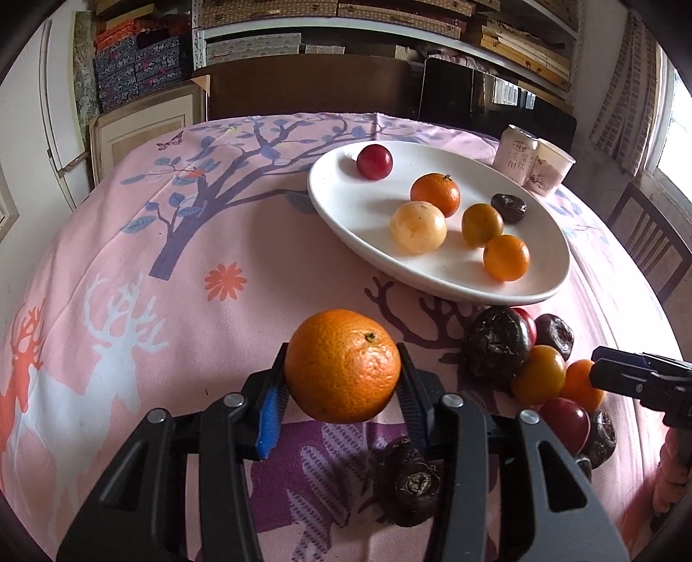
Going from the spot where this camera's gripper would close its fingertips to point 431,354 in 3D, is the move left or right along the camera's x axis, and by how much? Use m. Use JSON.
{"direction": "right", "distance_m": 0.053}

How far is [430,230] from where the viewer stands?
0.176 meters

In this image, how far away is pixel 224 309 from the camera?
0.158 metres

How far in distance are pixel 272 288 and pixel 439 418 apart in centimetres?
13.1

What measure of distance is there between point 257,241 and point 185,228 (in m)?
0.077

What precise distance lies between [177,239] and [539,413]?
0.290 meters

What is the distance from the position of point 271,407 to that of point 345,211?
0.177 meters

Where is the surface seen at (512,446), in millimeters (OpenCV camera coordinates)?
(53, 50, 58)

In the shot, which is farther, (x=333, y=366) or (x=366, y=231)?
(x=366, y=231)

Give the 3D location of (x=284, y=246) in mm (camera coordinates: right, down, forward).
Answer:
(-44, -29, 197)

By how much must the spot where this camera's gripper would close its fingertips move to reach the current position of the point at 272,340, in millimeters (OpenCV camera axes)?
(-40, -3, 17)

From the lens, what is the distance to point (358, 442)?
115 mm

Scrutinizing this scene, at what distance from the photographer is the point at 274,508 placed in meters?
0.088

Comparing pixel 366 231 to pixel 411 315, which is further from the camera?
pixel 366 231

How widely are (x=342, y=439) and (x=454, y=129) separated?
24.28 inches

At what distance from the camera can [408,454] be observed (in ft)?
0.309

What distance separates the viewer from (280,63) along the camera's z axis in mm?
744

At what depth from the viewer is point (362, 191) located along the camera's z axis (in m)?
0.247

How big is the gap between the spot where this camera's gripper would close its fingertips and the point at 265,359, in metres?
0.044

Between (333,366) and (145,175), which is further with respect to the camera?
(145,175)

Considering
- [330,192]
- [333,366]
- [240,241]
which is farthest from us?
[330,192]

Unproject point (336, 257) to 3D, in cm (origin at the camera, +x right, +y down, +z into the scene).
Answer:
(-0.4, -2.0, 19.4)

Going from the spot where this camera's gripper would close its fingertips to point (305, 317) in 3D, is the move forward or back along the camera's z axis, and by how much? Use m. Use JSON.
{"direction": "forward", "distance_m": 0.029}

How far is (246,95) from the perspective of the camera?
0.807 meters

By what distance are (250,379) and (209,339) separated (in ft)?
0.232

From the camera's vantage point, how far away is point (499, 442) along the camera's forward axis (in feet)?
0.205

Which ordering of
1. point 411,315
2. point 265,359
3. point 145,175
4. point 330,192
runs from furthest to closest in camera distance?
point 145,175 > point 330,192 > point 411,315 > point 265,359
